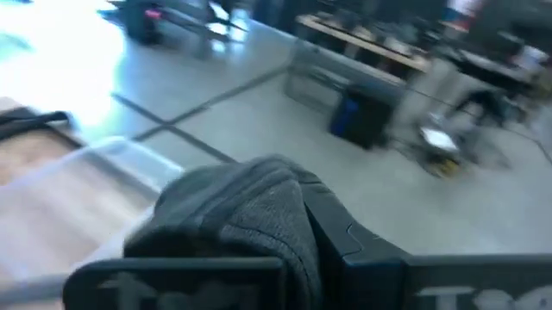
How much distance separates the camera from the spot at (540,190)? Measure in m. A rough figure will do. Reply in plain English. Approximately 2.9 meters.
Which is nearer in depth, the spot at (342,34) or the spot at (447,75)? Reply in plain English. Pretty sure it's the spot at (342,34).
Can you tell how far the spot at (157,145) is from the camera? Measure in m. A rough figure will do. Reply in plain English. 2.1 meters or so.
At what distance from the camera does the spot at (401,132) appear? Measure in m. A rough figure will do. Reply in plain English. Around 3.0 meters.
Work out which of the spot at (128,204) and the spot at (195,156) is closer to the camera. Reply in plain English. I'd say the spot at (128,204).
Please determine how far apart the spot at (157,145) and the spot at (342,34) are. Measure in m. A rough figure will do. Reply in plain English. My estimate is 1.8 meters.
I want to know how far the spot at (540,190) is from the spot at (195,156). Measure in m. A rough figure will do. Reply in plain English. Best guess: 3.4 meters.
